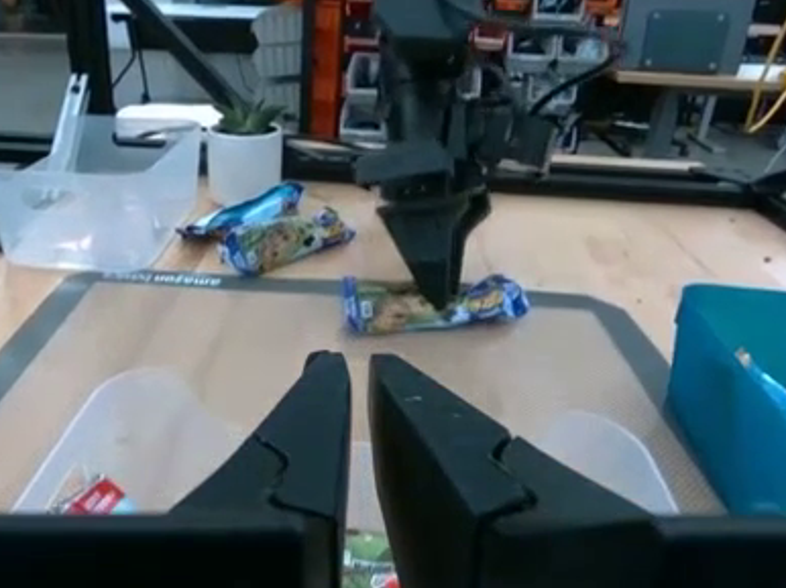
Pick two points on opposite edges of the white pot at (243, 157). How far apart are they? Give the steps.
Actual span ≈ 7.2 cm
Opposite edges: (209, 167), (280, 164)
Span in pixels = √((280 - 209)² + (167 - 164)²) = 71 px
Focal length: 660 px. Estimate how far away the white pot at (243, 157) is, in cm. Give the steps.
Depth = focal length × actual span / span in pixels = 660 × 7.2 / 71 = 66.9 cm
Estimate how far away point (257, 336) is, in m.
0.453
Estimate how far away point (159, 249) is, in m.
0.560
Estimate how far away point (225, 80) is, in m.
0.727
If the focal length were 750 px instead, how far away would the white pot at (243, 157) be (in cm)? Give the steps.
Depth = focal length × actual span / span in pixels = 750 × 7.2 / 71 = 76.1 cm
